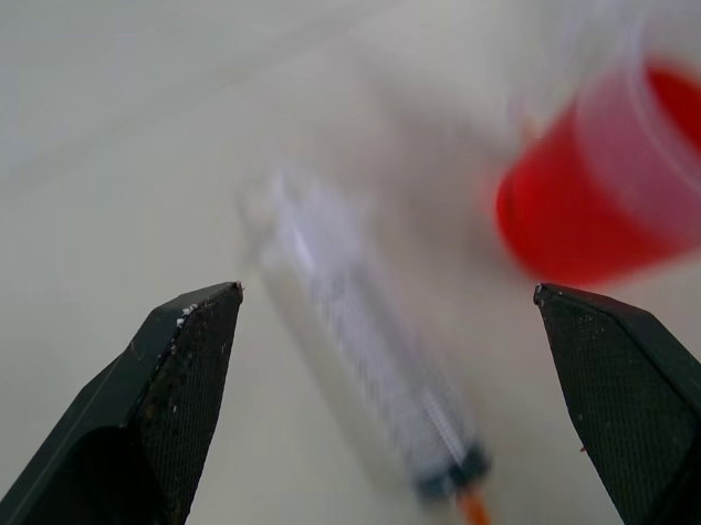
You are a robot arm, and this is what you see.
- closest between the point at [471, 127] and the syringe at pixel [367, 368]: The syringe at pixel [367, 368].
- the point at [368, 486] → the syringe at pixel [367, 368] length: 4.7 centimeters.
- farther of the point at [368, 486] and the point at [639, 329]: The point at [368, 486].
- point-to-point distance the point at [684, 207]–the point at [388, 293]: 10.8 centimeters.
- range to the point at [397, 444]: 16.6 centimeters.
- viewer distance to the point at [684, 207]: 14.7 centimeters.
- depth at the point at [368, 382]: 17.1 centimeters.
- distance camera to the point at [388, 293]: 17.8 centimeters.
